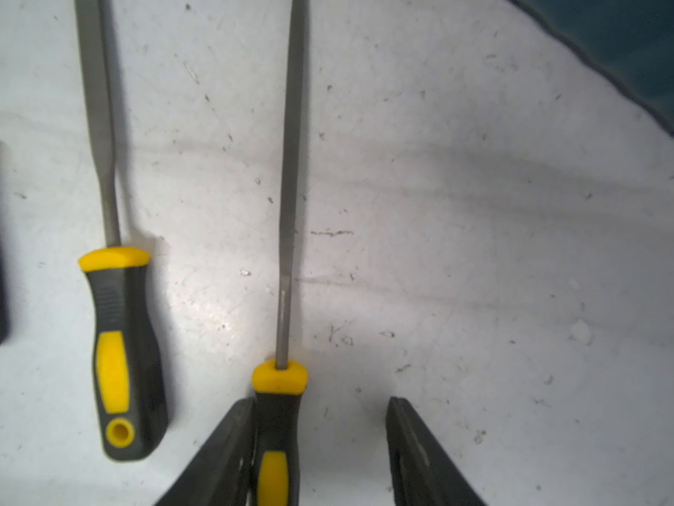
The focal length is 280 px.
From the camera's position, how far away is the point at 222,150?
3.48 inches

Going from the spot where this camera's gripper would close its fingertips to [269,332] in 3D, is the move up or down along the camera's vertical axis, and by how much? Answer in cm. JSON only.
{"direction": "up", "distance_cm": 2.6}

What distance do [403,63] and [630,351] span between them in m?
0.12

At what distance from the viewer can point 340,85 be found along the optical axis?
0.09 meters

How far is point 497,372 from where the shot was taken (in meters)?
0.10

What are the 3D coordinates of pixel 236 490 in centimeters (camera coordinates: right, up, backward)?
(-2.5, -5.5, -7.0)

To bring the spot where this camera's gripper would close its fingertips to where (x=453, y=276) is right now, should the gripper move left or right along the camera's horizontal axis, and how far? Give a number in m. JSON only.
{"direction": "right", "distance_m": 0.042}

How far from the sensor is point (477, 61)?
0.09 m

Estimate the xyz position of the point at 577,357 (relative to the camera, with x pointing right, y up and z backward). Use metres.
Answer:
(0.081, -0.033, -0.099)

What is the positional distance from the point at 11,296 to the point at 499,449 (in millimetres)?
172

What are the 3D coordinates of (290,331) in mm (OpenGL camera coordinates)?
(-16, -24, -94)

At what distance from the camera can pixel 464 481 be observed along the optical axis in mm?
64

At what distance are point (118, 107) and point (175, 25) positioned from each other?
2.9 centimetres

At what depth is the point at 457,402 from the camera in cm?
9.8

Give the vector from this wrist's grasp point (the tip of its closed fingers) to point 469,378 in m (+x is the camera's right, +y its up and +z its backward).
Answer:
(0.048, 0.011, -0.003)

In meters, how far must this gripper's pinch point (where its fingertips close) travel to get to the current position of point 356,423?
0.01

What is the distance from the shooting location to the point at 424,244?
9.4cm

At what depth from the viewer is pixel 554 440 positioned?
0.10 meters

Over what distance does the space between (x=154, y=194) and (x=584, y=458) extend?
16.8cm

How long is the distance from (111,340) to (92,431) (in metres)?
0.04

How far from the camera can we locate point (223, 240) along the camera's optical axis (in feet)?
0.30

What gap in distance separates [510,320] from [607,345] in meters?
0.03
